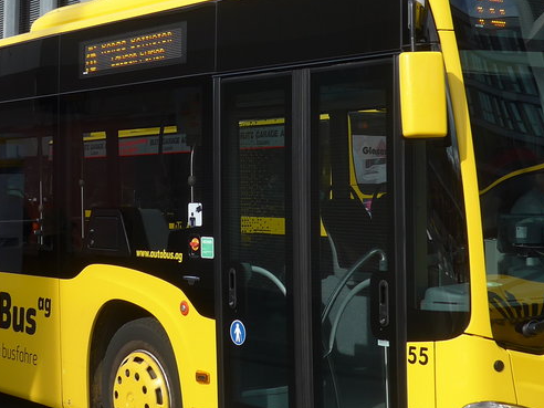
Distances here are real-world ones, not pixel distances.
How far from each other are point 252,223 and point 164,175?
87 cm

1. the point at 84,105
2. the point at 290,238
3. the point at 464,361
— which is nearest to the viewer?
the point at 464,361

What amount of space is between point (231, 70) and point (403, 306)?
5.99 feet

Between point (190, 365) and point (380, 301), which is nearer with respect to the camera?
point (380, 301)

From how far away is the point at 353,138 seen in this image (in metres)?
5.56

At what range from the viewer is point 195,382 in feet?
21.1

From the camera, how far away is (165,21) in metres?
6.88

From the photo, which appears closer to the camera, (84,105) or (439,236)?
(439,236)

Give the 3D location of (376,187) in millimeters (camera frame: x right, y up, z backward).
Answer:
(489, 79, -5386)

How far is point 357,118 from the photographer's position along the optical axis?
5538 millimetres

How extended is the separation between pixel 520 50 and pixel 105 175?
2.97 m

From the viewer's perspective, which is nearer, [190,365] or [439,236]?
[439,236]

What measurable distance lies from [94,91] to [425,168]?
9.86ft

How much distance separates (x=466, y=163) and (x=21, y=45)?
4288 millimetres

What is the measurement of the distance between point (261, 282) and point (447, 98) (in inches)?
61.8

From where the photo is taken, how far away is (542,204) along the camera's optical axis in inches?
204

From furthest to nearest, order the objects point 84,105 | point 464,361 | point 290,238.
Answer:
point 84,105
point 290,238
point 464,361

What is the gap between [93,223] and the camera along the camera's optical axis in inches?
289

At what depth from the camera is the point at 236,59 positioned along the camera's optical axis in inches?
248

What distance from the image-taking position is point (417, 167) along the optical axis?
5.17 meters

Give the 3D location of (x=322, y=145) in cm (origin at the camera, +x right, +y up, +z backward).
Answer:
(25, 29, -574)

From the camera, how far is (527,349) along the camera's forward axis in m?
5.03

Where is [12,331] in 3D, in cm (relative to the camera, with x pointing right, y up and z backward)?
(-184, -90, -816)
